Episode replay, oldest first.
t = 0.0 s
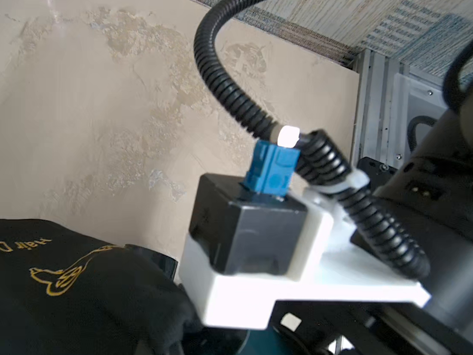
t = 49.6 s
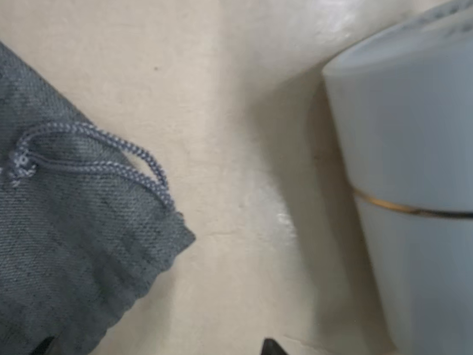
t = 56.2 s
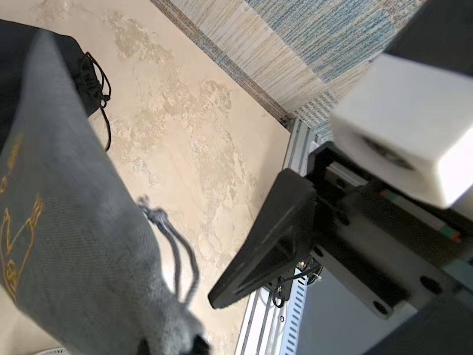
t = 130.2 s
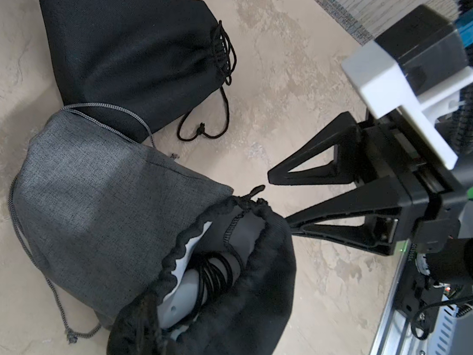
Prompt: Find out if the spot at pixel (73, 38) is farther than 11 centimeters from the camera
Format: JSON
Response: {"estimate": true}

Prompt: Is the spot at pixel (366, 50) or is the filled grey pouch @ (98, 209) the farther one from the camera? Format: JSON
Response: {"estimate": "filled grey pouch @ (98, 209)"}

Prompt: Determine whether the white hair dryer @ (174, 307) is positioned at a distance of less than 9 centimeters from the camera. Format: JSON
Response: {"estimate": false}

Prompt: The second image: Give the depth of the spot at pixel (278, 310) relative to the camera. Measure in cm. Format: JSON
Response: {"estimate_cm": 14.6}

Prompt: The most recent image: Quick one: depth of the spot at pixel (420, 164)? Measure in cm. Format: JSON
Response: {"estimate_cm": 22.9}

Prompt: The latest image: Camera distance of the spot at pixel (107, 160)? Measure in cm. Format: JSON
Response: {"estimate_cm": 26.9}

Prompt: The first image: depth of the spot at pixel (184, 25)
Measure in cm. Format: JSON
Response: {"estimate_cm": 49.3}

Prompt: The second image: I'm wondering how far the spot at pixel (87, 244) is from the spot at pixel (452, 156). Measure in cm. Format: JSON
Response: {"estimate_cm": 11.4}

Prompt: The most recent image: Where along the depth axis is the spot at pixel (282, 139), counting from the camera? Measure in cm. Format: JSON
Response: {"estimate_cm": 47.2}

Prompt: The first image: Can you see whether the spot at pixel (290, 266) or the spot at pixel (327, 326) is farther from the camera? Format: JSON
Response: {"estimate": "spot at pixel (327, 326)"}

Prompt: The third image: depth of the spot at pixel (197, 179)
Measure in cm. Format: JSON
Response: {"estimate_cm": 52.0}

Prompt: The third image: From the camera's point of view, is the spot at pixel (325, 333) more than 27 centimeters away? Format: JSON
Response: {"estimate": true}

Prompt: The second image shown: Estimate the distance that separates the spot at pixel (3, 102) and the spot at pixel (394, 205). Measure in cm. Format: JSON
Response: {"estimate_cm": 13.0}

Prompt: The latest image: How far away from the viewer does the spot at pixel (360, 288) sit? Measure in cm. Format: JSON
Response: {"estimate_cm": 47.4}

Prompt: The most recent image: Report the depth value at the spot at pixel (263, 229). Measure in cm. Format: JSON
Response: {"estimate_cm": 22.6}

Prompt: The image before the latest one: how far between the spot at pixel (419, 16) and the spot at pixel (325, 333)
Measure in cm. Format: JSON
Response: {"estimate_cm": 61.8}

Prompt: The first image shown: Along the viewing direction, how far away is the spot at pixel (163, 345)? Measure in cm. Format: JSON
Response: {"estimate_cm": 7.7}

